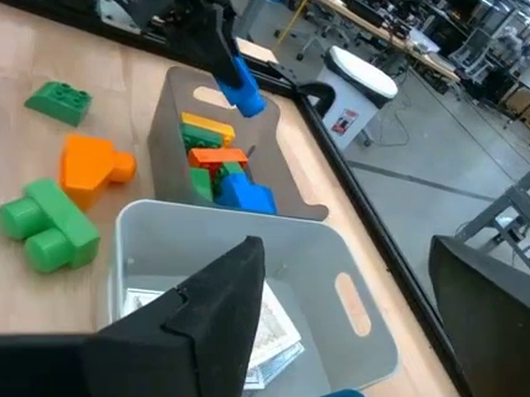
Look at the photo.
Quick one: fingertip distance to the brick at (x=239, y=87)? about 0.318 m
